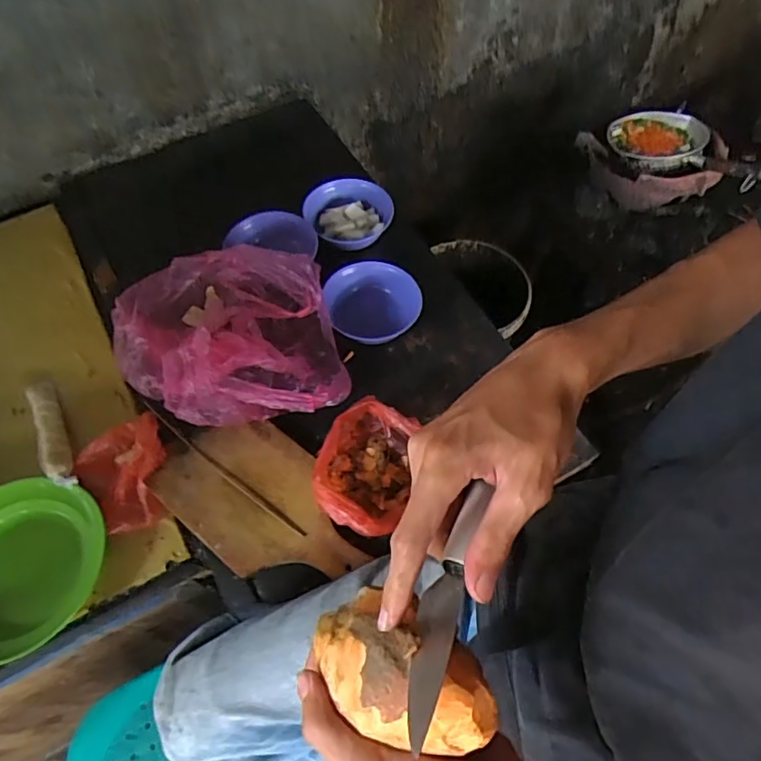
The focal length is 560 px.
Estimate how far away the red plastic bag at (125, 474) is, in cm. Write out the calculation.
Endpoints: (138, 415), (138, 530)
Real span: about 15.0 cm
Apparent span = 530 - 415 = 115 px
Depth = focal length * real span / apparent span = 560 * 15.0 / 115 = 73.0 cm
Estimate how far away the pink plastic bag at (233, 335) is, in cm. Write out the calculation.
Endpoints: (113, 340), (335, 340)
Real span: about 31.2 cm
Apparent span = 335 - 113 = 222 px
Depth = focal length * real span / apparent span = 560 * 31.2 / 222 = 78.7 cm
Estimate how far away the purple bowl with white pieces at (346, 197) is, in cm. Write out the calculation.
Endpoints: (302, 213), (394, 213)
Real span: about 15.2 cm
Apparent span = 394 - 302 = 92 px
Depth = focal length * real span / apparent span = 560 * 15.2 / 92 = 92.5 cm
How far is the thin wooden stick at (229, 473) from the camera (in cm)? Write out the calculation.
Endpoints: (141, 401), (302, 536)
Real span: about 26.7 cm
Apparent span = sqrt((302 - 141)^2 + (536 - 401)^2) = 210 px
Depth = focal length * real span / apparent span = 560 * 26.7 / 210 = 71.2 cm
